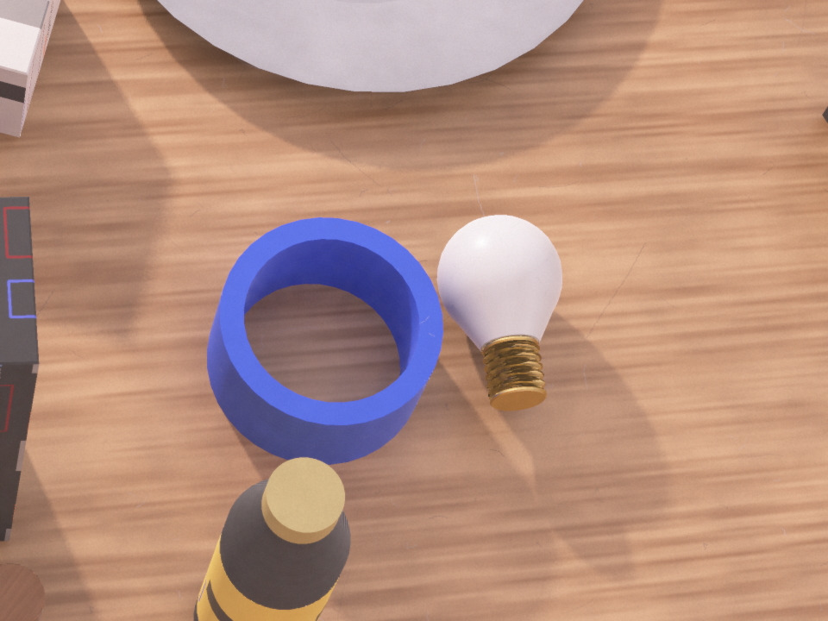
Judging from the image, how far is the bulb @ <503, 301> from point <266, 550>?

~20 centimetres

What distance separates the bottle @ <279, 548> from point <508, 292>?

~21 centimetres

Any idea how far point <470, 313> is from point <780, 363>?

~16 centimetres

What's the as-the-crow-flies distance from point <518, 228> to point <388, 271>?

~6 centimetres

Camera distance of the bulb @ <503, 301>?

~128 centimetres

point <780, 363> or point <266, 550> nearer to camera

Point <266, 550>

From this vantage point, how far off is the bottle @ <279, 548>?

~112 centimetres

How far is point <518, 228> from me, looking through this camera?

~129 centimetres

